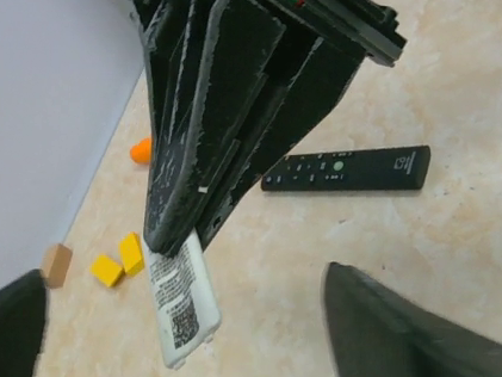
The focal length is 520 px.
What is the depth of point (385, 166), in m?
0.415
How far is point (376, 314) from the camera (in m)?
0.116
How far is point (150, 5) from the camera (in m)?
0.202
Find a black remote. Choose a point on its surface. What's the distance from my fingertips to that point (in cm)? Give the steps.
Where the fingertips would meet: at (193, 279), depth ≈ 14.9 cm
Black remote: at (379, 170), depth ≈ 41.7 cm
Forward = object depth − fingertip depth = 41.7 − 14.9 = 26.8 cm
Right of the fingertips ≈ 15.1 cm
Down from the fingertips ≈ -5.4 cm
Total distance = √(forward² + right² + down²) = √(26.8² + 15.1² + (-5.4)²) = 31.2 cm
